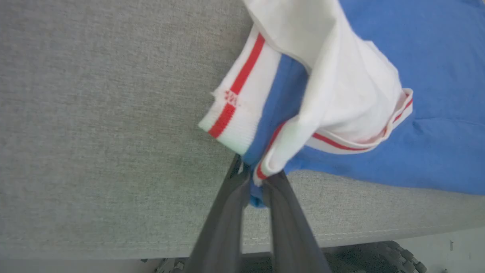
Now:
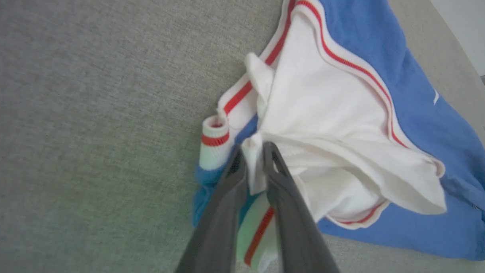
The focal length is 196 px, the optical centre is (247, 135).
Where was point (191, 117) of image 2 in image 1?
[193, 104]
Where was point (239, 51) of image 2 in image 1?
[222, 37]
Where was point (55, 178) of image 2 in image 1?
[106, 167]
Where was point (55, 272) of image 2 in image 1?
[121, 234]
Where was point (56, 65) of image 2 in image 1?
[86, 86]
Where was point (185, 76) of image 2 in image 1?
[181, 71]
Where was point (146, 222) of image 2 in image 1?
[177, 189]
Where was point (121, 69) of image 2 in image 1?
[131, 78]
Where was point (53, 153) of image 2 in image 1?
[100, 149]
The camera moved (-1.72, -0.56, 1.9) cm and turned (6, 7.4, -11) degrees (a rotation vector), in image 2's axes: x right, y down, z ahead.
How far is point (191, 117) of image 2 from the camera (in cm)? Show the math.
Match in image 1: (193, 104)
Lens distortion: small
With the camera's turn undone = (193, 104) rotated by (-6, -7.4, 11) degrees = (171, 111)
Shift in x = 171 - 191 = -20 px
Pixels from centre = 171 - 247 = -76 px
Depth = (focal length * move right - pixels from centre * move ahead) / shift = (196 * (-1.72) - (-76) * 1.9) / (-20) = (-337.12 - (-144.4)) / (-20) = -192.72 / (-20) = 9.6 cm
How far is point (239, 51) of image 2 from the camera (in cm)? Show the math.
Match in image 1: (222, 37)
Lens distortion: small
With the camera's turn undone = (222, 37) rotated by (-6, -7.4, 11) degrees = (215, 55)
Shift in x = 215 - 239 = -24 px
Pixels from centre = 215 - 247 = -32 px
Depth = (focal length * move right - pixels from centre * move ahead) / shift = (196 * (-1.72) - (-32) * 1.9) / (-24) = (-337.12 - (-60.8)) / (-24) = -276.32 / (-24) = 11.5 cm
